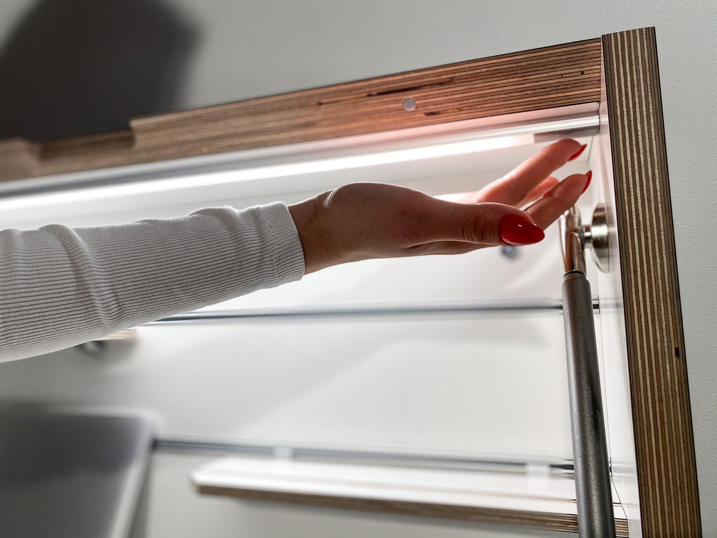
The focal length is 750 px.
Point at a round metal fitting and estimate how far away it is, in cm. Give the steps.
Pixel: (599, 237)
Endpoints: (596, 205), (603, 272)
Apparent size = sqrt((603 - 596)^2 + (272 - 205)^2) = 67 px
Physical size: about 4.8 cm
Depth = focal length * physical size / apparent size = 750 * 4.8 / 67 = 53.7 cm
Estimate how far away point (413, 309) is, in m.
0.798
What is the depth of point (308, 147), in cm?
60.5
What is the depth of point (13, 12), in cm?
74.3
